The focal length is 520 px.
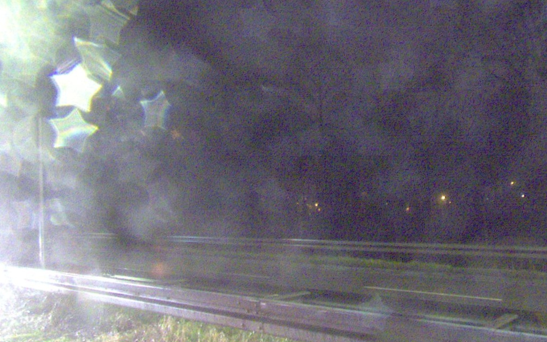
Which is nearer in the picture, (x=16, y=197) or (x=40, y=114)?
(x=40, y=114)

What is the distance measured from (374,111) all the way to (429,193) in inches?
275

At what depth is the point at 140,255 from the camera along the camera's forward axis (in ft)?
81.3

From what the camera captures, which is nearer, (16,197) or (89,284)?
(89,284)

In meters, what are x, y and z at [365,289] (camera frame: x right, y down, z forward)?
(1.95, 2.42, 10.83)

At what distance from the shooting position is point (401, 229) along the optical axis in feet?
120

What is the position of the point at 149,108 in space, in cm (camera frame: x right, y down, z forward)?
(-1471, -723, 6502)

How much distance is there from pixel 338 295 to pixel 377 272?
5.88 metres

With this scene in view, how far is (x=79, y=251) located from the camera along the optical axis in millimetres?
28615

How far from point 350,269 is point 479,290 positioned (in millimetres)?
5776

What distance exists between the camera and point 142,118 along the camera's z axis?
65.6 metres

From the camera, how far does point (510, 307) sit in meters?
8.22

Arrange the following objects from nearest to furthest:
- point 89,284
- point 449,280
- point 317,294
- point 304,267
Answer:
point 89,284
point 317,294
point 449,280
point 304,267

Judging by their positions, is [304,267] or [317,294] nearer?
[317,294]

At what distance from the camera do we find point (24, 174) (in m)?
57.9

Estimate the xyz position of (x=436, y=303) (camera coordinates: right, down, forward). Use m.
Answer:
(2.80, 2.19, 8.66)

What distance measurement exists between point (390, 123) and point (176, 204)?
575 inches

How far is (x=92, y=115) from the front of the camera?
77169mm

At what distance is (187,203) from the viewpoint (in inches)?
1361

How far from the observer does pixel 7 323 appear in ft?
26.6

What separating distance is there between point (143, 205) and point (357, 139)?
16026mm

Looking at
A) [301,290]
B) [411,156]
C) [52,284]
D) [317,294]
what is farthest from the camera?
[411,156]

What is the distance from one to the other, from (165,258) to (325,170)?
28.5 metres
